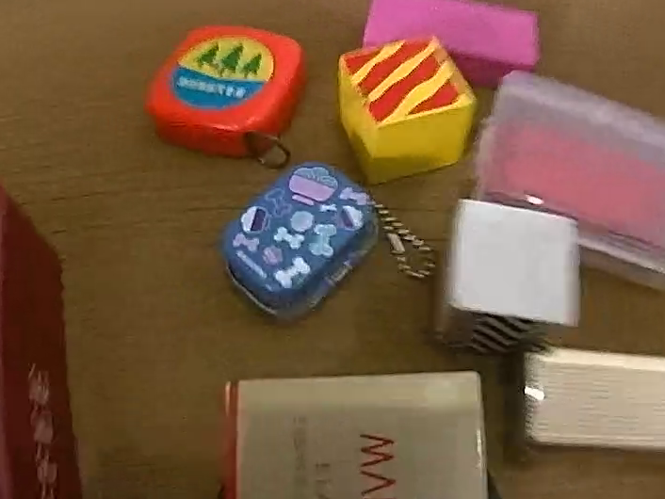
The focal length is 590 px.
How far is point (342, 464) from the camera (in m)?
0.095
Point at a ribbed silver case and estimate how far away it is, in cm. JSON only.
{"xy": [656, 413], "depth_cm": 13.9}
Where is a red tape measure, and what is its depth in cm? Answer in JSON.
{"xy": [227, 88], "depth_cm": 17.7}
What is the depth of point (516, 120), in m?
0.170
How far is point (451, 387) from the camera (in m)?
0.099
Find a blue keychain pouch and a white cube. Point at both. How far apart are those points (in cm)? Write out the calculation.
Blue keychain pouch: at (298, 239), depth ≈ 15.3 cm
White cube: at (514, 267), depth ≈ 14.2 cm
Offset across the image ≈ 5.6 cm
Depth offset = 15.3 − 14.2 = 1.1 cm
Total distance = √(offset across the image² + depth offset²) = √(5.6² + 1.1²) = 5.7 cm
